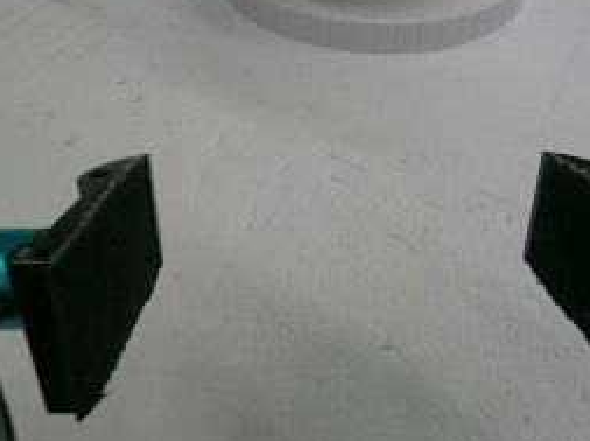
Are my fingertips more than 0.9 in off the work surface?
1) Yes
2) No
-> 1
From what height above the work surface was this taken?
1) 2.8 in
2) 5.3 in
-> 2
